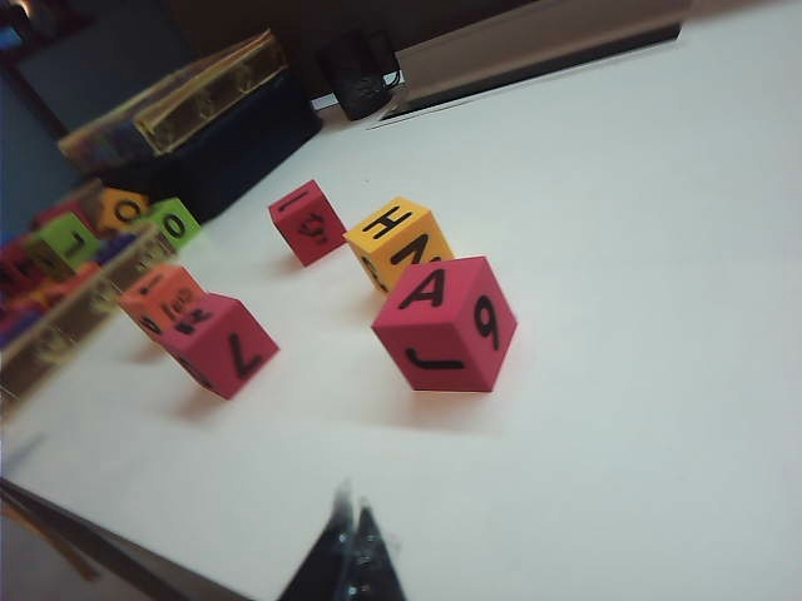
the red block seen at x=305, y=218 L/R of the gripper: left
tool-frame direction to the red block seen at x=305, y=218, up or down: down
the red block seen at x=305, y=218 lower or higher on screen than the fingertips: higher
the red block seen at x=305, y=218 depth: 0.495 m
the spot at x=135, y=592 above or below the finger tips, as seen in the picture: below
